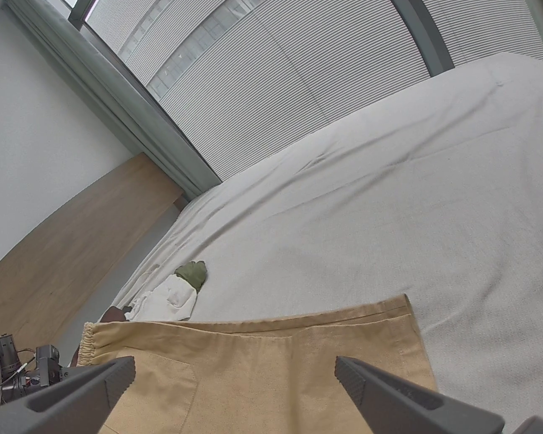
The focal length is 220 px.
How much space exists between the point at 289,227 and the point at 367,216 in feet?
0.510

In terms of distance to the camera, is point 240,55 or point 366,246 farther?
point 240,55

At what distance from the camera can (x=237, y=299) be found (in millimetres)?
345

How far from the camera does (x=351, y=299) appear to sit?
0.765 feet

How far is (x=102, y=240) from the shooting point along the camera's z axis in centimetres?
83.7

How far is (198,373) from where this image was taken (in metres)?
0.221

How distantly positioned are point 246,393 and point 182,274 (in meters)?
0.332

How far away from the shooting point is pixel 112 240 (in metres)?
0.879

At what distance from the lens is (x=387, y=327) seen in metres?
0.178

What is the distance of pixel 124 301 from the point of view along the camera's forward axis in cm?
63.8

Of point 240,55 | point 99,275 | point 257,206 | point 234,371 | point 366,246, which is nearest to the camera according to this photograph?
point 234,371

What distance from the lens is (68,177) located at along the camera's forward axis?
0.843 meters

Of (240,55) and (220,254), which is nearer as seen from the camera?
(220,254)

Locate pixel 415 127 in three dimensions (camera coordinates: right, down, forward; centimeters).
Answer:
(34.8, -22.2, 47.3)

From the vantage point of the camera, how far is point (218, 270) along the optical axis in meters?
0.455

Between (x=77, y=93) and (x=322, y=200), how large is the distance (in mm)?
1658

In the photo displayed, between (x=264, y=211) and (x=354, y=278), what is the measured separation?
0.347 m

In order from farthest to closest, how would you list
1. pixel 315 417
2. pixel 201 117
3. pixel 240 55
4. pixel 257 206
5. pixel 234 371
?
1. pixel 201 117
2. pixel 240 55
3. pixel 257 206
4. pixel 234 371
5. pixel 315 417

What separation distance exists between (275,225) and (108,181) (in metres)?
1.042

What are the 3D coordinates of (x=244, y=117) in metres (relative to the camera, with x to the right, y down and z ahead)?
(-0.137, -0.547, 1.158)

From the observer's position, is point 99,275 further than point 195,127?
No

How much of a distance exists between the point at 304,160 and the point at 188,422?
0.735 meters

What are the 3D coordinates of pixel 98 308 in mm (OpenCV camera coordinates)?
(-749, 383, 705)
